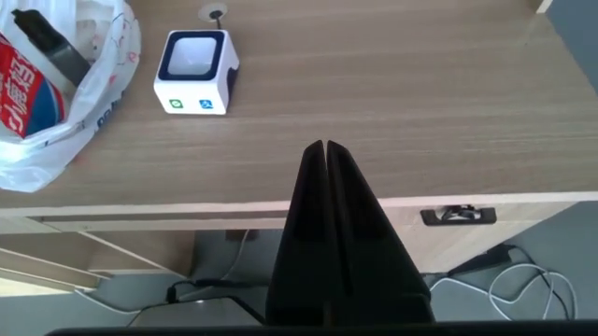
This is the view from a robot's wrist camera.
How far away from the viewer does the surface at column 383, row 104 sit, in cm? 42.7 cm
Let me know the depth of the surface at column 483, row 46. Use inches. 18.7 in
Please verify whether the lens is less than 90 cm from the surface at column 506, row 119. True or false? True
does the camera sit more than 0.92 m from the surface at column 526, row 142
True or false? False
